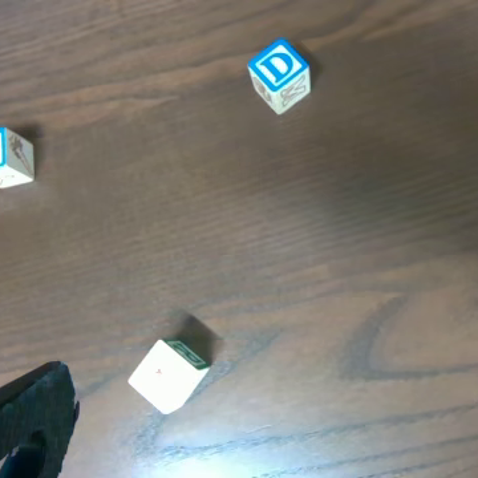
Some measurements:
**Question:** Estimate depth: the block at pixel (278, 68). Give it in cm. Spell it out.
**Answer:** twenty-eight centimetres

